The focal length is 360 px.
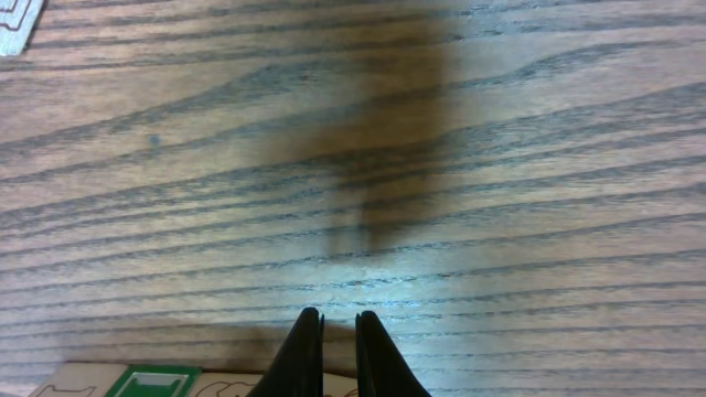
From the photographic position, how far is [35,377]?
0.484 ft

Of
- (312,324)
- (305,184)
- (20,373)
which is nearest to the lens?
(312,324)

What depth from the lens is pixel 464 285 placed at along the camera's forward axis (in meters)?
0.109

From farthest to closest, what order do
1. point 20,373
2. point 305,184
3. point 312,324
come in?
point 20,373 > point 305,184 > point 312,324

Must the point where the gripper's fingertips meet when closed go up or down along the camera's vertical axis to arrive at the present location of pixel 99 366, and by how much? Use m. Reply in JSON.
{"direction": "down", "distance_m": 0.032}

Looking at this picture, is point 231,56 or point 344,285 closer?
point 231,56

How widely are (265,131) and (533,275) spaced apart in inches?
3.47

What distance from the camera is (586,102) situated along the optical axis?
0.087 metres

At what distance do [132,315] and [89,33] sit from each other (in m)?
0.094

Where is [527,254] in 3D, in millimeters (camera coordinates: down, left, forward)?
(17, -52, 103)

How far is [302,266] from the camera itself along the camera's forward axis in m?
0.113

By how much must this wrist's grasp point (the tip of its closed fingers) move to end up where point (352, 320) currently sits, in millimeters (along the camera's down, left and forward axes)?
(6, -1, 24)

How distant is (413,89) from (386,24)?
17mm

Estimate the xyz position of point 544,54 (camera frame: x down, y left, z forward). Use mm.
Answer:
(-34, -46, 84)

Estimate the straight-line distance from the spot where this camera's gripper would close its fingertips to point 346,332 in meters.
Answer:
0.029

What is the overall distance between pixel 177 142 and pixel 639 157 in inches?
4.88

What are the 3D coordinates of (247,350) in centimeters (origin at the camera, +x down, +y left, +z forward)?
(5.5, 3.7, 12.9)

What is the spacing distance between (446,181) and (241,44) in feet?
0.211

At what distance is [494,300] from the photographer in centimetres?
11.0

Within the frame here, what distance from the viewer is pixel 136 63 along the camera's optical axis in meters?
0.095

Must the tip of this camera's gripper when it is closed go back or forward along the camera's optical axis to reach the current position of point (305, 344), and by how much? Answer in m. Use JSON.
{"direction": "back", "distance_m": 0.023}

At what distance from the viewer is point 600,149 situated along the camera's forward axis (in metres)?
0.090

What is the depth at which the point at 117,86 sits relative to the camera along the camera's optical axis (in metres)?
0.098

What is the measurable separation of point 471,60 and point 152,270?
11.7cm

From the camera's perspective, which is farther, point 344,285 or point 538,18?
point 344,285

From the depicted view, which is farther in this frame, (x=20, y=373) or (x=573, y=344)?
(x=20, y=373)

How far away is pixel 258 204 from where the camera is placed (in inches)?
4.20
